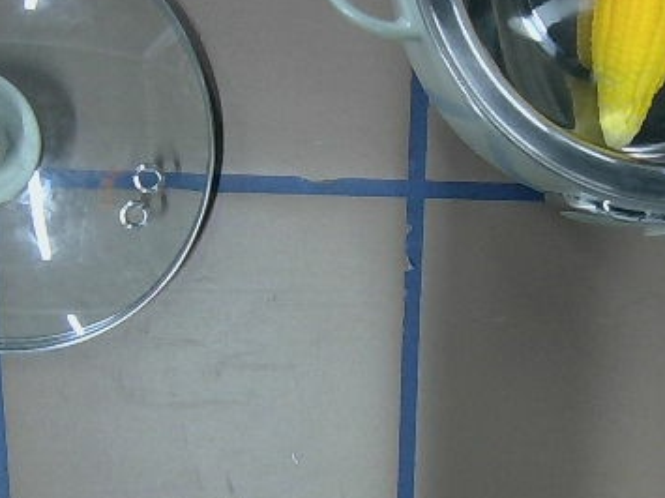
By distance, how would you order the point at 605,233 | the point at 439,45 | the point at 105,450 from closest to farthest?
the point at 439,45 < the point at 605,233 < the point at 105,450

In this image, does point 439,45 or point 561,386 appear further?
point 561,386

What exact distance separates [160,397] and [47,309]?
0.260ft

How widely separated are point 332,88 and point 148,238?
5.17 inches

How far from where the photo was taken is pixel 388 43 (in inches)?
18.80

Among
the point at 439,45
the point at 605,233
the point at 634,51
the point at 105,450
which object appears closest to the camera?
the point at 439,45

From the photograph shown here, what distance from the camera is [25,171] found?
0.467 metres

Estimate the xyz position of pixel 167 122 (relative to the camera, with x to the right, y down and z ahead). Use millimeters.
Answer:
(-88, -68, 492)

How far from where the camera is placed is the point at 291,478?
1.696 feet

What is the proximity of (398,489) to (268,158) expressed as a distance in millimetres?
207

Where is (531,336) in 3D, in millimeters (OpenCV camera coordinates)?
(114, 50, 494)

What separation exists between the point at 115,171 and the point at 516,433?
0.271 m

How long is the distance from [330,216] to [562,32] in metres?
0.157

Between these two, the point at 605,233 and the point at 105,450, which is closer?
the point at 605,233

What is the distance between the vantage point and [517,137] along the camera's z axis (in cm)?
34.7

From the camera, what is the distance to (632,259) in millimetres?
483

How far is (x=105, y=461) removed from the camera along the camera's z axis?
52.3cm

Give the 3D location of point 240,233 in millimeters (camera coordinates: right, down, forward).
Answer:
(-50, -8, 498)

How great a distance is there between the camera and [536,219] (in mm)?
484

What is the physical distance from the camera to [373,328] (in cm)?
50.0

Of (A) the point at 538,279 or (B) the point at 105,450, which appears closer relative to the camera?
(A) the point at 538,279

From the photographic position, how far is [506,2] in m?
0.436
